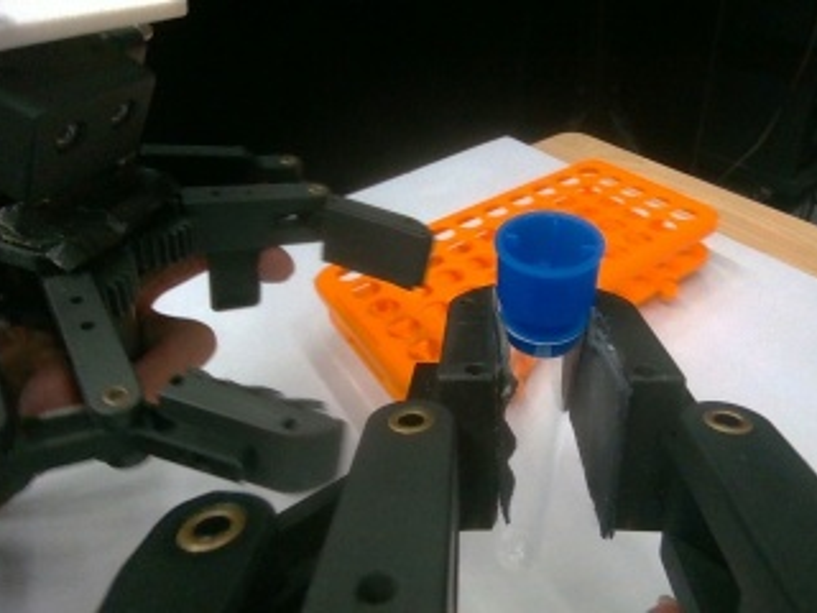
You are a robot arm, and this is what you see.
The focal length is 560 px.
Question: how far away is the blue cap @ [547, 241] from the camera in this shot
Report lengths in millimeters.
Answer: 77 millimeters

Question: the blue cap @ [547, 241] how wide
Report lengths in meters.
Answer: 0.014 meters

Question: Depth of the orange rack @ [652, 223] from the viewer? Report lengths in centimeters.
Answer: 36.3 centimeters

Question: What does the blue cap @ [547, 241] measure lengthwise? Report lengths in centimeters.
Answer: 2.1 centimeters

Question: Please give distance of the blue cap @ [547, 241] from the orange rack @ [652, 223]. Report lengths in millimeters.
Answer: 307 millimeters

